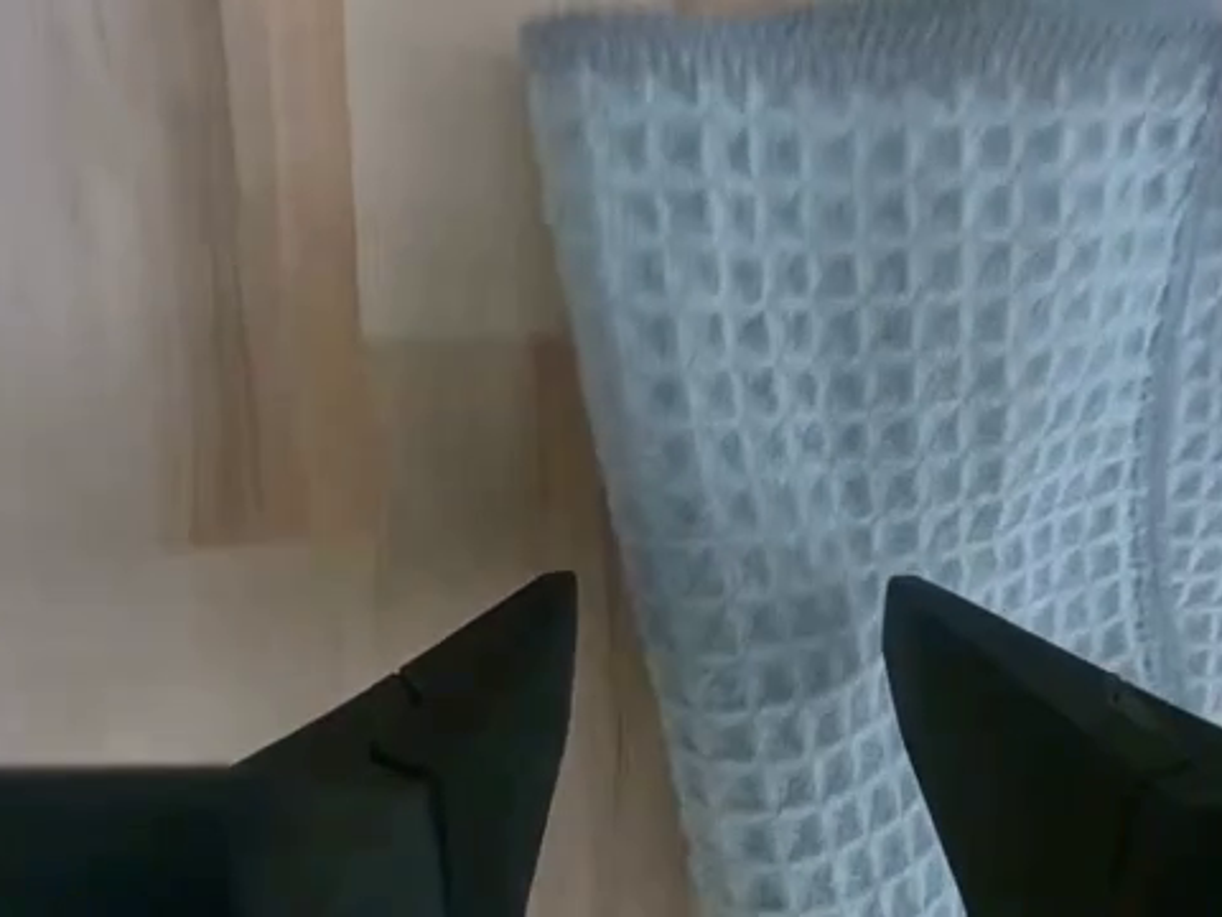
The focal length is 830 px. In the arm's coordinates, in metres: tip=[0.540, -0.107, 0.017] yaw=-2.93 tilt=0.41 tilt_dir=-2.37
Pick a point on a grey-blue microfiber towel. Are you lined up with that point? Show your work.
Grey-blue microfiber towel: pixel (927, 278)
Spot straight below the gripper: (736, 589)
Offset right in the picture ≈ 0.030 m
Offset up in the picture ≈ 0.043 m
Picture right, in the arm's axes = (cos(yaw), sin(yaw)) = (cos(-2.93), sin(-2.93)) = (-0.978, -0.210)
Picture up, in the arm's axes = (-sin(yaw), cos(yaw)) = (0.210, -0.978)
Move = offset right * picture right + offset up * picture up = 0.030 * (-0.978, -0.210) + 0.043 * (0.210, -0.978) = (-0.020, -0.048) m
New position = tip + move = (0.540, -0.107) + (-0.020, -0.048) = (0.520, -0.155) m
Distance to move = sqrt((-0.020)^2 + (-0.048)^2) = 0.052 m
Lined up (within 0.02 m)? 0.052 >= 0.02, so no
